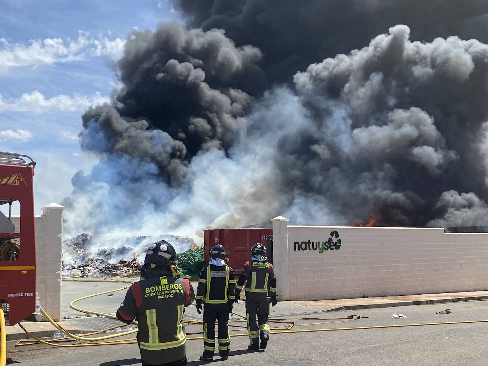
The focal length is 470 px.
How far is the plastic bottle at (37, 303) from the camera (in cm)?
819.9
